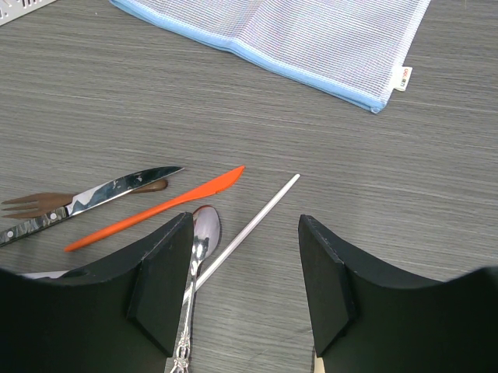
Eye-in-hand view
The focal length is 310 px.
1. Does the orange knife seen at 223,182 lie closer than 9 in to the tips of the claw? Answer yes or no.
Yes.
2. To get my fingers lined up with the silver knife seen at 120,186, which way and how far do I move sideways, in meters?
0.121 m left to line up with the silver knife seen at 120,186.
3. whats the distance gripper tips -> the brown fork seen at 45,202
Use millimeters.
The brown fork seen at 45,202 is 249 mm away.
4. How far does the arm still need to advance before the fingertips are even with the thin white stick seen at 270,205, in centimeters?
Estimated 8.7 cm.
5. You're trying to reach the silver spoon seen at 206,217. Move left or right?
Left, as far as I can tell.
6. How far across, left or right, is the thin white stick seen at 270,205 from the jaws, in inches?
Approximately 0.8 in right.
